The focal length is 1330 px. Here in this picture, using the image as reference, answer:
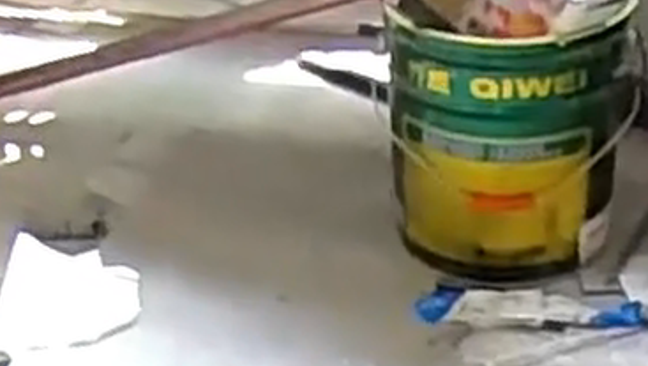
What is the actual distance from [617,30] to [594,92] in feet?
0.254

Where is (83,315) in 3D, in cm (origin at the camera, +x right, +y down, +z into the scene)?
(-29.5, 16.3, 162.0)

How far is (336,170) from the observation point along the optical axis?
6.992 ft

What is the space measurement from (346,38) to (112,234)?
0.688 metres

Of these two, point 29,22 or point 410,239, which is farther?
point 29,22

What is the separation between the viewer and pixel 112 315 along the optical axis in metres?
1.606

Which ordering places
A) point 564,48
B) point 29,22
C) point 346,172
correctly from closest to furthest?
1. point 564,48
2. point 346,172
3. point 29,22

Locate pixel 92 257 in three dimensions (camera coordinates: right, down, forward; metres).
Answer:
(-0.304, 0.098, 1.736)

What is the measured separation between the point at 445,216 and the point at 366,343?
0.192 metres

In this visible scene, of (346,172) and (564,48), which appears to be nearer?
(564,48)

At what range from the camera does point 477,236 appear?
167.1 centimetres

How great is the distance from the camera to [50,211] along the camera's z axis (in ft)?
6.474

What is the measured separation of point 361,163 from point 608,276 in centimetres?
51.7

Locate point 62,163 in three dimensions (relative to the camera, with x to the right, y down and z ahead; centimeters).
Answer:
(-40.6, -3.0, 204.6)

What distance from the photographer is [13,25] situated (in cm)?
249.8

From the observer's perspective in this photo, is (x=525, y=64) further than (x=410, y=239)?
No

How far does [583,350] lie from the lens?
1.562 metres

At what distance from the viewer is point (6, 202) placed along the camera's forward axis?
77.02 inches

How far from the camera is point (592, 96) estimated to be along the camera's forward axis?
1563 millimetres

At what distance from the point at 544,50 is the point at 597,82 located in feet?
0.330

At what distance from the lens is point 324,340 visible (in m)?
1.594

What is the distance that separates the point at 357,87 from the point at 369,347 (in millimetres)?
731

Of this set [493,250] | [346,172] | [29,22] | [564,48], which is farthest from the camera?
[29,22]
